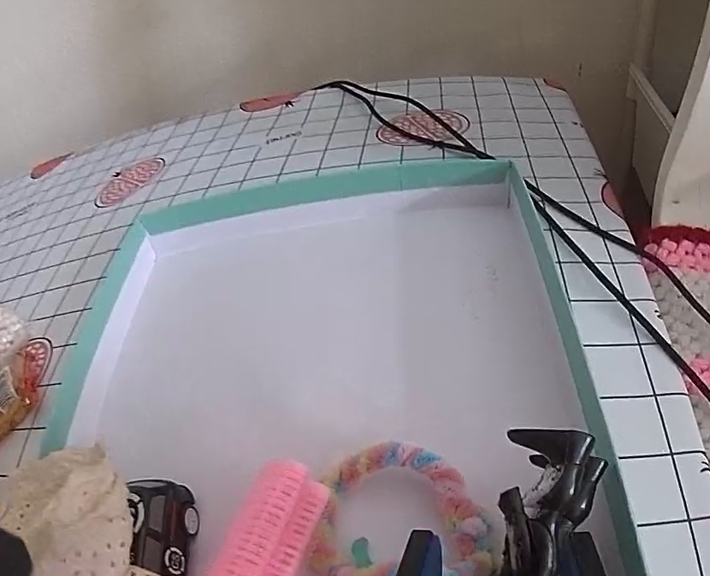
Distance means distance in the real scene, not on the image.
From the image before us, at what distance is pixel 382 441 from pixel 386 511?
0.030 meters

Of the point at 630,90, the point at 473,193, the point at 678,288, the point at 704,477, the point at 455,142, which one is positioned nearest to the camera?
the point at 704,477

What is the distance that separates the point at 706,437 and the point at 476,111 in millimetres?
314

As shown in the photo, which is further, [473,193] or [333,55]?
[333,55]

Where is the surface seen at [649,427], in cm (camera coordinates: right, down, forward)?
(11.7, 5.4, 18.2)

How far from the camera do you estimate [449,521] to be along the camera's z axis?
0.163 metres

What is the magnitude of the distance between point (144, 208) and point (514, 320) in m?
0.299

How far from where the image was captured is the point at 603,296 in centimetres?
23.8

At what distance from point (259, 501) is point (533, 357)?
0.128 meters

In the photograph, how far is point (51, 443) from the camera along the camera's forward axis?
0.666ft

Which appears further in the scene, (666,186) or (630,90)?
(630,90)

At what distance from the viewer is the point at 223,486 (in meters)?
0.199

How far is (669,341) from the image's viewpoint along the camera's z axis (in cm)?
21.2

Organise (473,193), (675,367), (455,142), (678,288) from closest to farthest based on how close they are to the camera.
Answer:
(675,367), (678,288), (473,193), (455,142)

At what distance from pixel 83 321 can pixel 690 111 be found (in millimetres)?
359

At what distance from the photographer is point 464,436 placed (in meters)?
0.193

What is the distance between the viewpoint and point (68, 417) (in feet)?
0.720

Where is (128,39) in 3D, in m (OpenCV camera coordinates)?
(-0.273, -0.291, 0.520)

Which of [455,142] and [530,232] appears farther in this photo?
[455,142]

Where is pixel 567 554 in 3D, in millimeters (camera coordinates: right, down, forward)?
(44, 56, 95)

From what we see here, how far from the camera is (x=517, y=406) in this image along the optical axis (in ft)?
0.650

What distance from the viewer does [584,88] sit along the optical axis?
49.5 cm

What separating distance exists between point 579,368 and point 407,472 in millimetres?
75
